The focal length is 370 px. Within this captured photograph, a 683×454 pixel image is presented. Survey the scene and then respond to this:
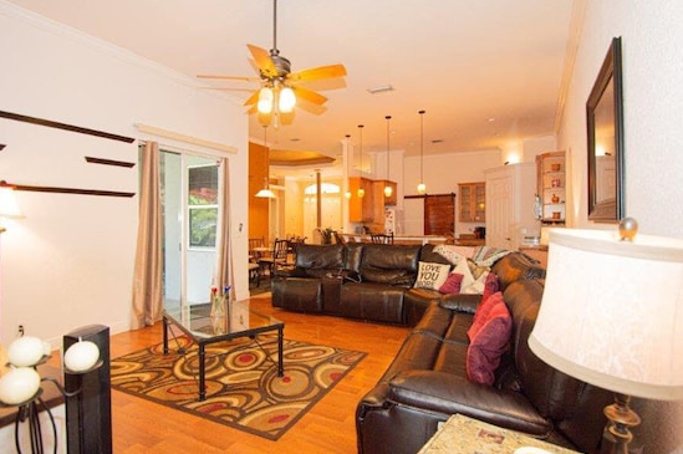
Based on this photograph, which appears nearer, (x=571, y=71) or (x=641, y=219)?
(x=641, y=219)

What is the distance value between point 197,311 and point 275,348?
33.2 inches

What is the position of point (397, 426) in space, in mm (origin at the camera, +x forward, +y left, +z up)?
(1556, -228, -825)

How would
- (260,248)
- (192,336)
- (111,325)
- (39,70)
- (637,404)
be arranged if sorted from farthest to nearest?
(260,248) → (111,325) → (39,70) → (192,336) → (637,404)

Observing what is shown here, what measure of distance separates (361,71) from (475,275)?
2830mm

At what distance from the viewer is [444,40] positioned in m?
3.91

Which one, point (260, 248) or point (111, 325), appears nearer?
point (111, 325)

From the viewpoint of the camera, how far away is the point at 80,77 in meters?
3.67

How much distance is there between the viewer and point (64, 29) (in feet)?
11.4

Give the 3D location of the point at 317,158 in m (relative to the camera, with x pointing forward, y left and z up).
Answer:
(10.77, 0.71, 2.01)

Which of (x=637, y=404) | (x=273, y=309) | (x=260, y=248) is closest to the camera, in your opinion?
(x=637, y=404)

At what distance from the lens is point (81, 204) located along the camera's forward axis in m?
3.71

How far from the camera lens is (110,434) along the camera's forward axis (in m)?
1.22

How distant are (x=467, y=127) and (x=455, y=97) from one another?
1892mm

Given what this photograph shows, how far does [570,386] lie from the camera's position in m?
1.31

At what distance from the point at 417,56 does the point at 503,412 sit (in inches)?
154

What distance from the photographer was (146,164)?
4.28 m

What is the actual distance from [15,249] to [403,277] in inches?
163

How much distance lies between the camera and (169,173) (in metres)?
5.27

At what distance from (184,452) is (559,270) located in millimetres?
2175

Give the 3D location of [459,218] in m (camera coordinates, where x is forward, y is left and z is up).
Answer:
(10.01, -3.13, 0.24)

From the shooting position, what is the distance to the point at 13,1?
3.08 metres

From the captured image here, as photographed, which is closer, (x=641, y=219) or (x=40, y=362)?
(x=40, y=362)
